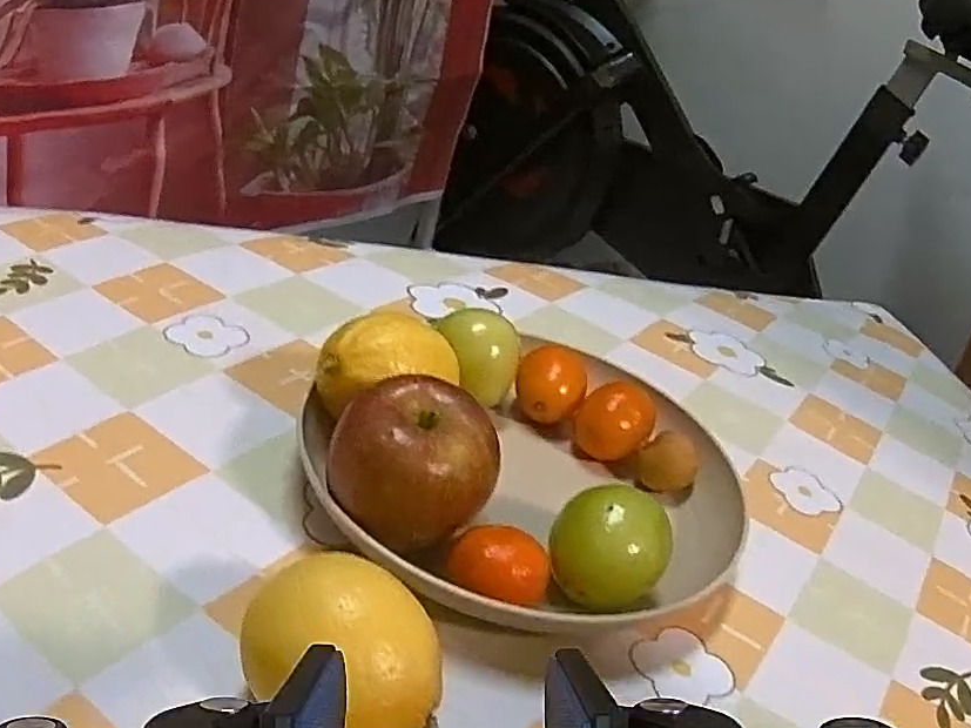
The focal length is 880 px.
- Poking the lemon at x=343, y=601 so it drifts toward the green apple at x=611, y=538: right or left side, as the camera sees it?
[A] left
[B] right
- A
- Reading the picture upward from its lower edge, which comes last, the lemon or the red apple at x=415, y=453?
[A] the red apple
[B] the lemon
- A
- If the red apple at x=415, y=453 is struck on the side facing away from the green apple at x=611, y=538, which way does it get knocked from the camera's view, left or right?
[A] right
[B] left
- A
